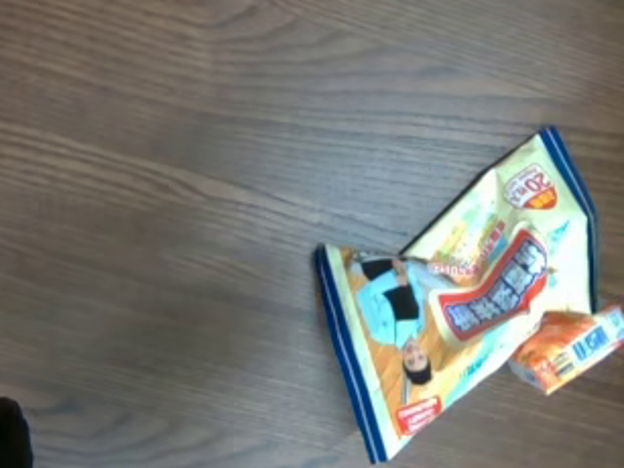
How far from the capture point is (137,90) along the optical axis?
447 mm

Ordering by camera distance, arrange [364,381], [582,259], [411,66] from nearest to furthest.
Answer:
[364,381] → [582,259] → [411,66]

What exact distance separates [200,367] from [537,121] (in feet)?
0.968

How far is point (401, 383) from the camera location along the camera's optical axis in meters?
0.395

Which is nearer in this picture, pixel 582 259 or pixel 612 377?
pixel 582 259

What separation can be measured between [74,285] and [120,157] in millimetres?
89

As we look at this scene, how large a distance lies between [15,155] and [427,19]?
0.964 ft

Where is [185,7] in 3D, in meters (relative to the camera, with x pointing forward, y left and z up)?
(0.449, 0.085, 0.154)

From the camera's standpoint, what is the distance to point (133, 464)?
0.448 meters

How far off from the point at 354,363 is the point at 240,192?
0.138 metres

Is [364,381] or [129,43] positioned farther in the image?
[129,43]

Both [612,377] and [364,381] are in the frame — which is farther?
[612,377]

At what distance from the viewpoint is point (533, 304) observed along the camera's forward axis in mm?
398

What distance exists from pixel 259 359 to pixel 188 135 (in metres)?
0.158

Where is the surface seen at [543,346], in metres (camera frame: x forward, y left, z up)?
(0.420, -0.150, -0.073)

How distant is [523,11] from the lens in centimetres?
47.0

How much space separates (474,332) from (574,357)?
0.245 ft

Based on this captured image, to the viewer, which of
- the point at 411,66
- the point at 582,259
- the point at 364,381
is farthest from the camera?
the point at 411,66

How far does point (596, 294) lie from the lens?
47.5cm

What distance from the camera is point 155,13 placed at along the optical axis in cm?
44.7

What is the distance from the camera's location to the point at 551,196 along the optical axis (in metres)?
0.434

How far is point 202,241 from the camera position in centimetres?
45.1

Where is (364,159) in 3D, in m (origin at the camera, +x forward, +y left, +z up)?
(0.460, -0.038, 0.052)
